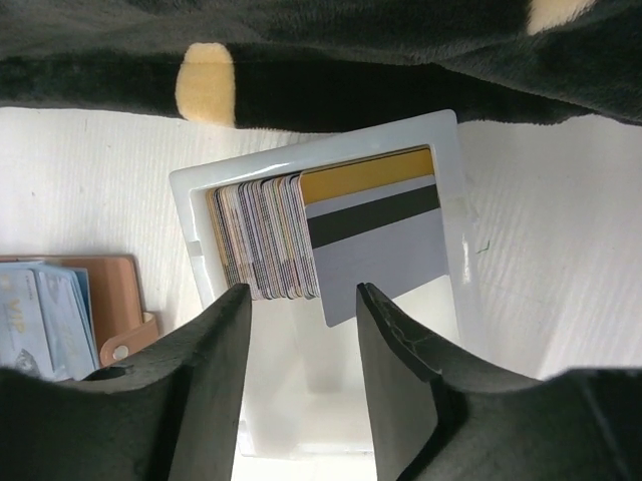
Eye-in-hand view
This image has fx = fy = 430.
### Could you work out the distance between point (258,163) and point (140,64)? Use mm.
~117 millimeters

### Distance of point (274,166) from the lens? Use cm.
~17.3 centimeters

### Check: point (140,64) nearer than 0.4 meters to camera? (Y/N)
Y

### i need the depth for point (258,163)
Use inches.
~6.9 inches

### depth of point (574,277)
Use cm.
~23.0 centimeters

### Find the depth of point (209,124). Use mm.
~259 millimeters

